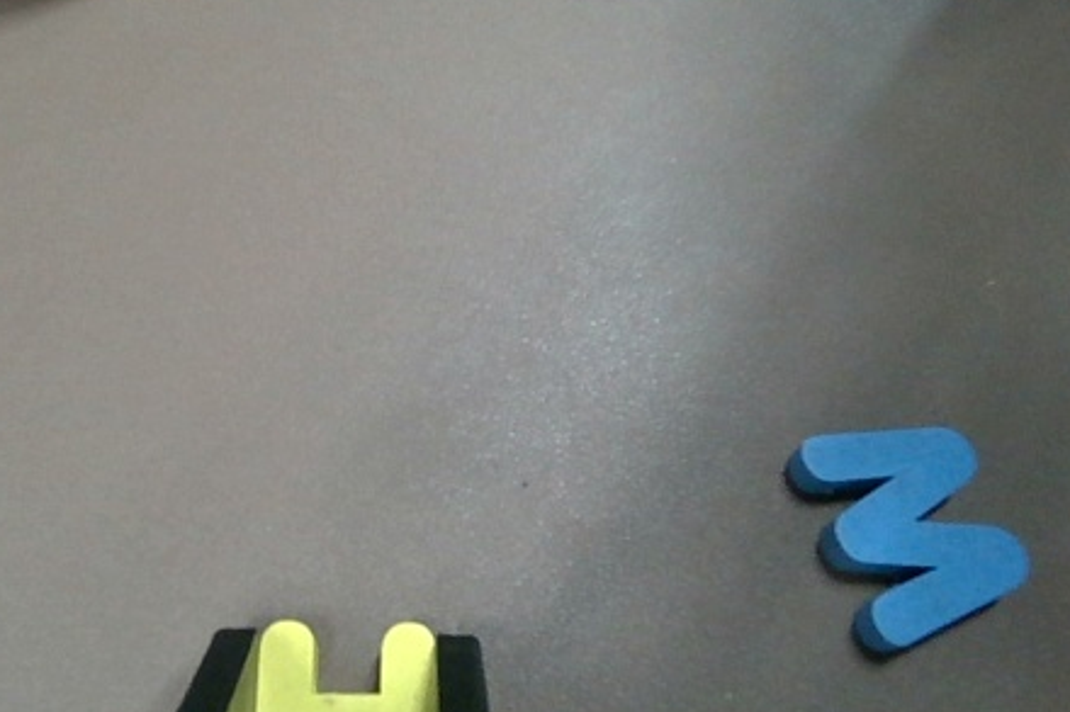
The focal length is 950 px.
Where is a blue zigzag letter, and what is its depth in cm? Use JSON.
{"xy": [956, 569], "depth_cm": 16.2}
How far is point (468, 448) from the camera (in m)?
0.178
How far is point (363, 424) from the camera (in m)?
0.179
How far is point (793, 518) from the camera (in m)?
0.173
